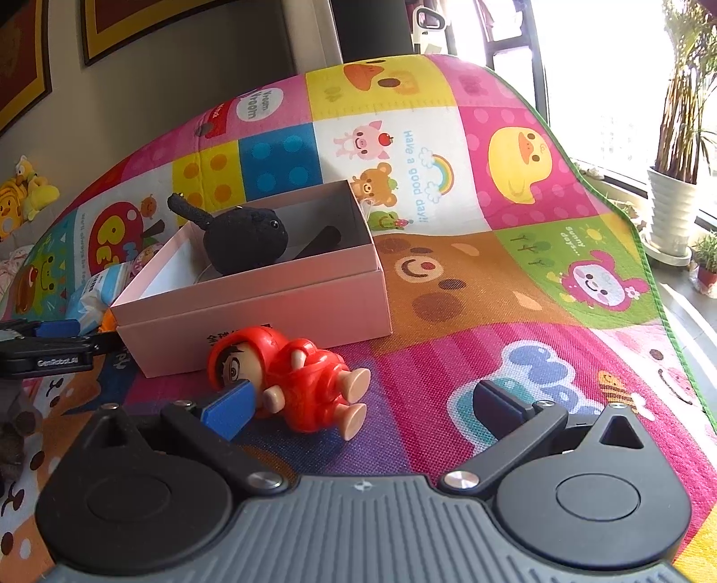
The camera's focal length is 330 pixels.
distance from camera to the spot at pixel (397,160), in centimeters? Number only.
40.0
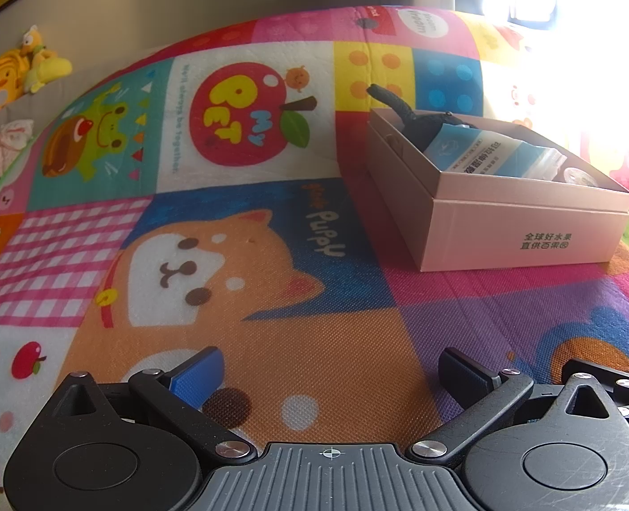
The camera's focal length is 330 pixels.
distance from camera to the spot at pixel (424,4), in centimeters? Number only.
50.8
